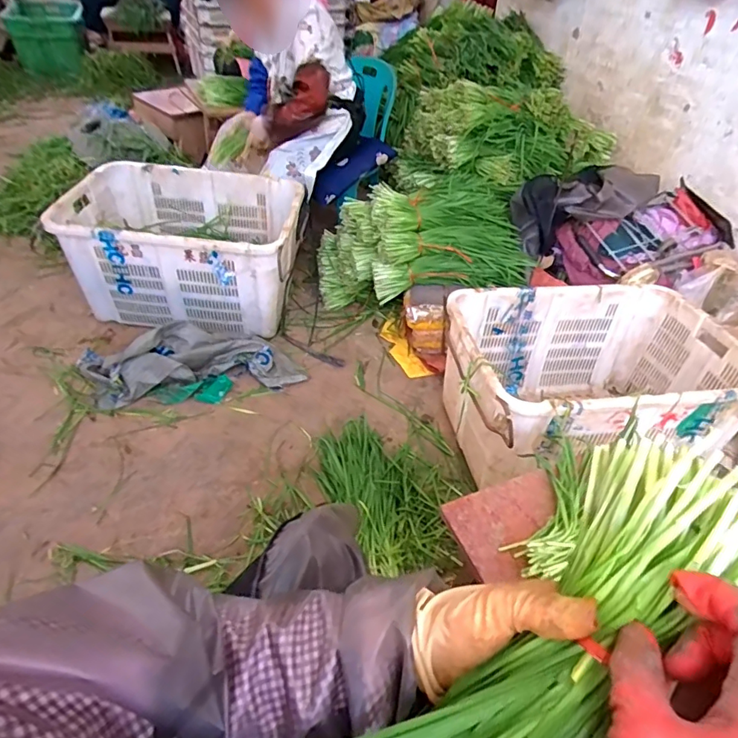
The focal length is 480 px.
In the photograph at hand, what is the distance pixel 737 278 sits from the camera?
5.224ft

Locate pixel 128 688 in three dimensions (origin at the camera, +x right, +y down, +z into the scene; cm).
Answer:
(-13.1, 17.5, 26.1)

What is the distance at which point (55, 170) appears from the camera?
167.2 cm

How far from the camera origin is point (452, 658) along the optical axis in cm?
31.5

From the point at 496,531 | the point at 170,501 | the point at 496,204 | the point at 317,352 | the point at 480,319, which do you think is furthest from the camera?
the point at 496,204

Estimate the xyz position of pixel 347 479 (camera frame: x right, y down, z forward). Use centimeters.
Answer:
(-5.3, 27.6, 120.0)

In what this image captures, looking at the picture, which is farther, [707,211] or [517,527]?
[707,211]

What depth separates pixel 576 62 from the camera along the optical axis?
227.4cm

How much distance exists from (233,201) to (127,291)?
0.471m

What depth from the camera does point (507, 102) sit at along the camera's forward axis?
1.810 meters

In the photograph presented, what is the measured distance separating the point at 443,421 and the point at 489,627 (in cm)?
112.8

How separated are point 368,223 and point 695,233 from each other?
1.141 m

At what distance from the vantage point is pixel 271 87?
164.8cm

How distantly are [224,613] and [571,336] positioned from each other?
1347 millimetres

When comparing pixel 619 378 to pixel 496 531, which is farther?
pixel 619 378

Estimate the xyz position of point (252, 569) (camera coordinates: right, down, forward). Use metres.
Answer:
(-0.130, 0.224, 0.535)

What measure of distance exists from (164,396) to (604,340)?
1330 mm

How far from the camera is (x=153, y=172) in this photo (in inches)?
60.20

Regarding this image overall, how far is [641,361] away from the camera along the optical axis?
4.917 feet

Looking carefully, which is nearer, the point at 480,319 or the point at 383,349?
the point at 480,319

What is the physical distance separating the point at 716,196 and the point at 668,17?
27.71 inches

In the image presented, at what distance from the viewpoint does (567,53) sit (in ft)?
7.476

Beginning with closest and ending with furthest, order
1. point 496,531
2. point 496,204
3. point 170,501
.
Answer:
1. point 496,531
2. point 170,501
3. point 496,204
